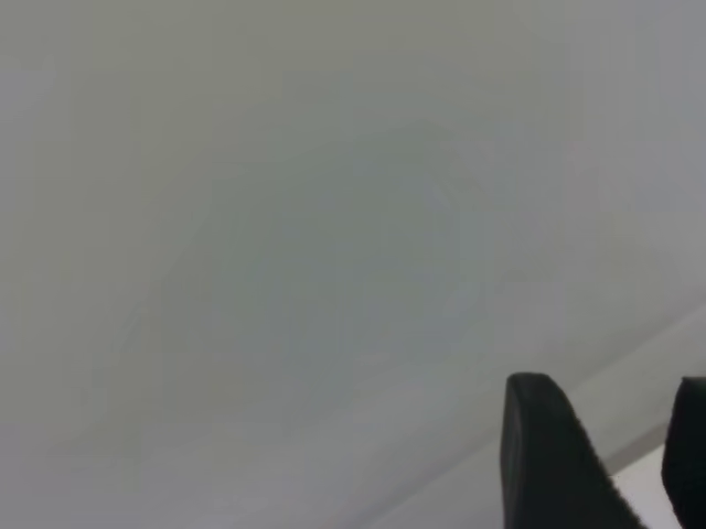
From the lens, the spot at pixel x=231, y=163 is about 31.7 centimeters away.
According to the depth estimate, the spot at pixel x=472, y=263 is 41.9 centimeters from the camera.
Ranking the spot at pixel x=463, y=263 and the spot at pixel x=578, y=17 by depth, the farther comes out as the spot at pixel x=463, y=263.
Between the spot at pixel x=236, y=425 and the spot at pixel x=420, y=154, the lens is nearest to the spot at pixel x=420, y=154.
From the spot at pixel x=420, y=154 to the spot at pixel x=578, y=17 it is 10.6 centimeters.
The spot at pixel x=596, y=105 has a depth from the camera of 38.6 centimeters.
